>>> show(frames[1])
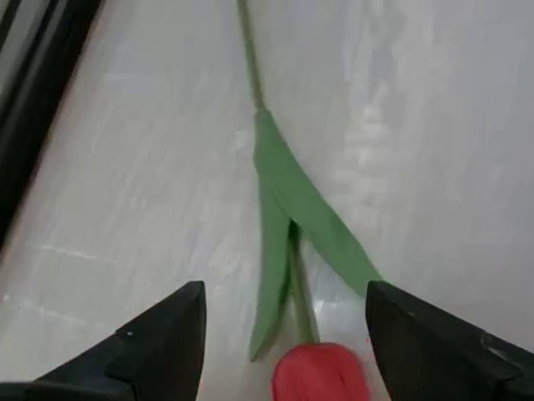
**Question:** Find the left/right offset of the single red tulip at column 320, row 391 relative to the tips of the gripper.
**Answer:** 0.6 inches to the right

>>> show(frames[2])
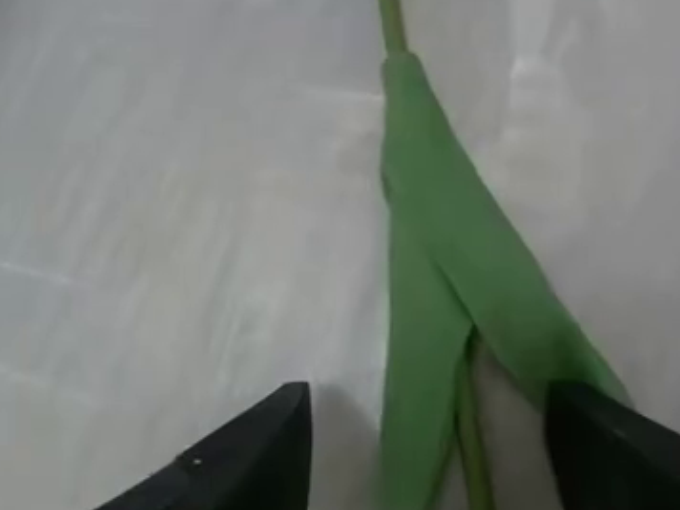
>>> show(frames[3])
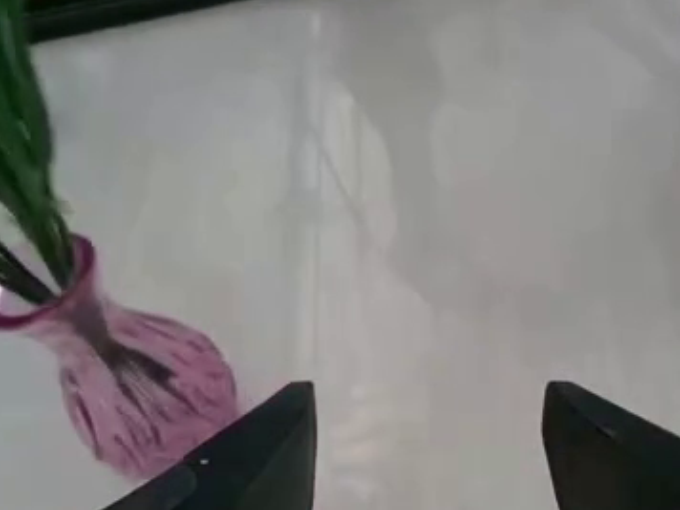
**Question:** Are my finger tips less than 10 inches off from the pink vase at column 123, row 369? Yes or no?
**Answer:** Yes

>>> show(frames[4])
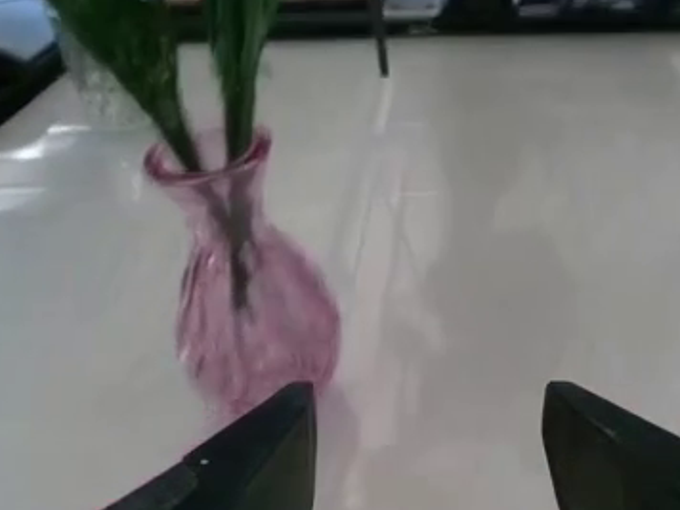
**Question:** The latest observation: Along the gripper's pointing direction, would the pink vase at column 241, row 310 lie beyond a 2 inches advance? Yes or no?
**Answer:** Yes

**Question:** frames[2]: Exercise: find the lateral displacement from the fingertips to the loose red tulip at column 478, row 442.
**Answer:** 0.3 inches to the right

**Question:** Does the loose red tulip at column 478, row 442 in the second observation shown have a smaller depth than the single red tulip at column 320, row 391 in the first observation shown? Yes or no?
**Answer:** Yes

